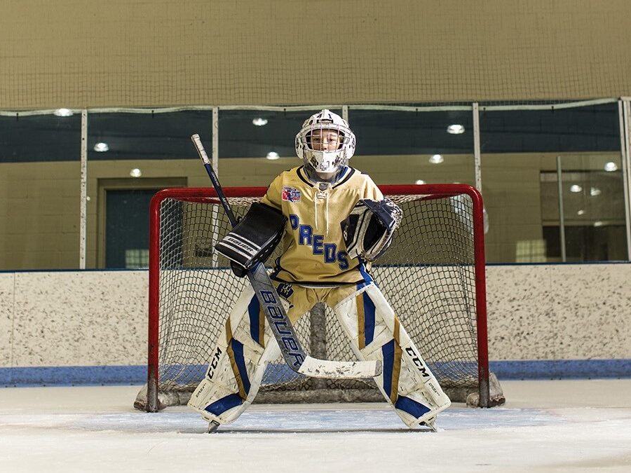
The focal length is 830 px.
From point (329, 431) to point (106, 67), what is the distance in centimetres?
425

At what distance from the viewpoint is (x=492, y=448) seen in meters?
2.16

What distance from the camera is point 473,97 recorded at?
235 inches

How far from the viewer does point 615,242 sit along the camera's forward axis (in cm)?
535

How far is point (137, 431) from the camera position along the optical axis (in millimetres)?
2685

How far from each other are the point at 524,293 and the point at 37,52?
392cm

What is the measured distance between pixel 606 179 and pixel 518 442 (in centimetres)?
357

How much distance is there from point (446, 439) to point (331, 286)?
0.57 meters

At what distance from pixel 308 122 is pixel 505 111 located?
10.8 feet

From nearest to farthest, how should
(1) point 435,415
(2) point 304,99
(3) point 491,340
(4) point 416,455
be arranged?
(4) point 416,455, (1) point 435,415, (3) point 491,340, (2) point 304,99

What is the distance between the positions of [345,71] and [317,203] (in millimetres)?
3570

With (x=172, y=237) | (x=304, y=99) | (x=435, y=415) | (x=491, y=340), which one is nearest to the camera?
(x=435, y=415)

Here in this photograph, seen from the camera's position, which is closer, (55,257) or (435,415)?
(435,415)

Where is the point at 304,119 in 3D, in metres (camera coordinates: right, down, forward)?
(-0.07, -0.81, 5.71)

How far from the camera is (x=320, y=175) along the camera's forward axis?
262 centimetres

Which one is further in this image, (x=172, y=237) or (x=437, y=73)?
(x=437, y=73)

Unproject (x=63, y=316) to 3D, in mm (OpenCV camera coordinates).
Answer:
(-1517, 481, 4984)

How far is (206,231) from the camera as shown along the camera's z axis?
4.22 meters

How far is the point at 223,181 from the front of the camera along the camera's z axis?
549 centimetres

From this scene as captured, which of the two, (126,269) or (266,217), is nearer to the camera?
(266,217)

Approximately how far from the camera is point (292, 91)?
598 cm

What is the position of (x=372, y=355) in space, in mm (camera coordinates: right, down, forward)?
(178, 370, 2570)

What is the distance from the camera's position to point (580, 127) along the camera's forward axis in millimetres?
5648
